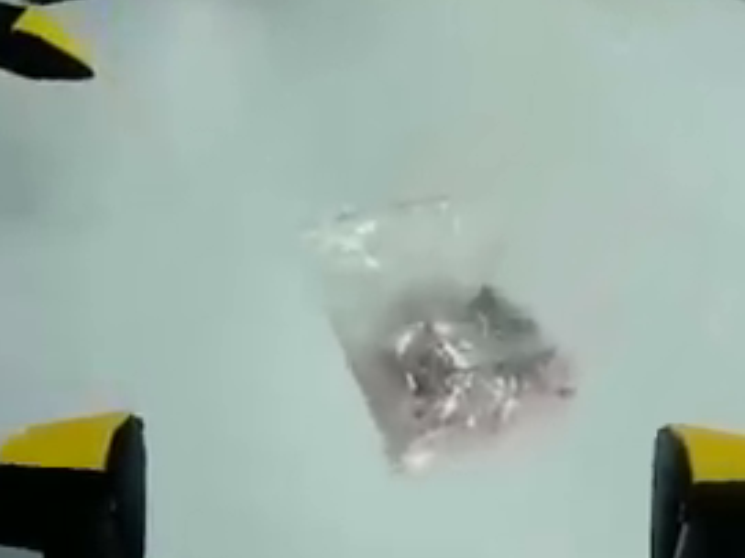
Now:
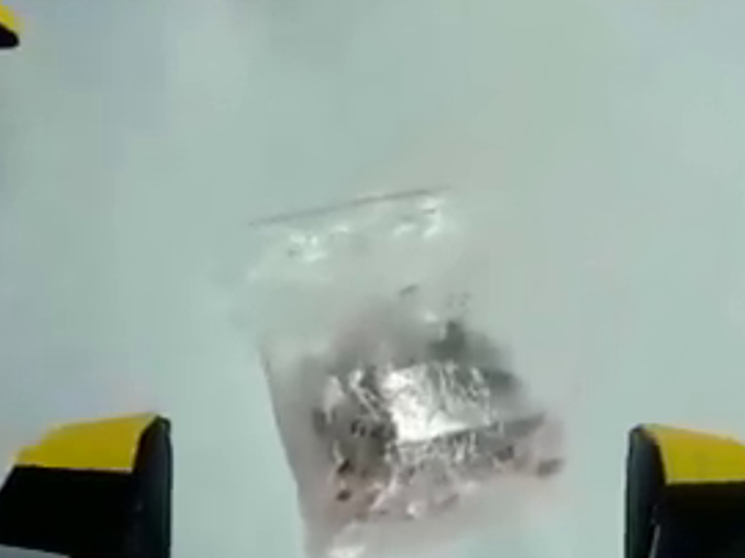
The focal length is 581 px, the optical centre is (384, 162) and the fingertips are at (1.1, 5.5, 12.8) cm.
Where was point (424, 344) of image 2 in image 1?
[464, 303]
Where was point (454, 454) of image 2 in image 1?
[496, 379]
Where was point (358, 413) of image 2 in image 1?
[425, 351]
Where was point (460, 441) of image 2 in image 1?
[501, 369]
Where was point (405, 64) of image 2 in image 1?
[412, 93]
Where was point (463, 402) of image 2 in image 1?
[501, 341]
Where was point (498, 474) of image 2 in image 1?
[530, 393]
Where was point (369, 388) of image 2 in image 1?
[432, 333]
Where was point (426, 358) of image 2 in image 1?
[467, 313]
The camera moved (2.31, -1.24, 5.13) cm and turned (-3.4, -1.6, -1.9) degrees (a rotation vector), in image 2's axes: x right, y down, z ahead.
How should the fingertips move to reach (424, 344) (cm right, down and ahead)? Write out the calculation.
Same point in image 1: (464, 303)
Lens distortion: small
Corrected for the turn = (464, 303) rotated by (3.4, 1.6, 1.9) degrees = (475, 270)
Shift in y = 270 - 344 = -74 px
Pixels from centre = 270 - 162 = 108 px
Depth = (focal length * move down - pixels from centre * move ahead) / shift = (581 * (-1.24) - 108 * 5.13) / (-74) = (-720.44 - 554.04) / (-74) = -1274.48 / (-74) = 17.2 cm
Right of the camera ≈ 1.2 cm
Down from the camera ≈ 5.6 cm
From the fingertips = (right, down, depth) - fingertips = (1.2, 5.6, 17.2) - (1.1, 5.5, 12.8) = (0.1, 0.1, 4.4) cm
Between the fingers? no
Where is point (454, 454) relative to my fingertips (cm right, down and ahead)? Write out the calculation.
Same point in image 1: (496, 379)
Lens distortion: too large to triangulate
Estimated depth ≈ 13.7 cm
Right of the camera ≈ 1.8 cm
Down from the camera ≈ 7.6 cm
From the fingertips = (right, down, depth) - fingertips = (1.8, 7.6, 13.7) - (1.1, 5.5, 12.8) = (0.7, 2.1, 0.9) cm
Between the fingers? no
